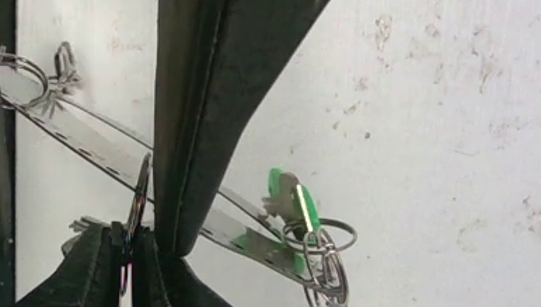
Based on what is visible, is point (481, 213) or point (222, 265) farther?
point (481, 213)

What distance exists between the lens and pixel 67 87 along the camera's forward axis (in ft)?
1.159

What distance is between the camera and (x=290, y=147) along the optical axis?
1.312ft

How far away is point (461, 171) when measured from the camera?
437 millimetres

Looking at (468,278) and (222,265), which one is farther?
(468,278)

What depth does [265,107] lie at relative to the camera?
0.391m

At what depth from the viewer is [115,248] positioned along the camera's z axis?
129mm

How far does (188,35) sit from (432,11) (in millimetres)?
354

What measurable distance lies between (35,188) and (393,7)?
0.249m

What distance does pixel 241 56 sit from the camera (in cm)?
8.2

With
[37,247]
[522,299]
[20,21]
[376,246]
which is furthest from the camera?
[522,299]

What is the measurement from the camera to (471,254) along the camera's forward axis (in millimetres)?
450

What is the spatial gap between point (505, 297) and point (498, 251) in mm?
35

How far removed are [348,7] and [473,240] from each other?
0.593ft

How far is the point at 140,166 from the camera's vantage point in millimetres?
373

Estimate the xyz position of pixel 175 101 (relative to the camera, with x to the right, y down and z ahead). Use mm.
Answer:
(-15, -8, 93)

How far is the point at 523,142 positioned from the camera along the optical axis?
0.446 metres

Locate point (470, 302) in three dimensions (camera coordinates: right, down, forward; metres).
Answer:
(0.134, 0.103, 0.456)

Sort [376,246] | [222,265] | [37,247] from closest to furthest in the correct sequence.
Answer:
[37,247], [222,265], [376,246]

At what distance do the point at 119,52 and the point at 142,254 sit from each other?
0.261 meters

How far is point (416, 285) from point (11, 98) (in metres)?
0.296

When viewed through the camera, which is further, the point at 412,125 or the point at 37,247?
the point at 412,125

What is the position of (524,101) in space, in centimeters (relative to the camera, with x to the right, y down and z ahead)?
(16.1, -3.4, 44.1)
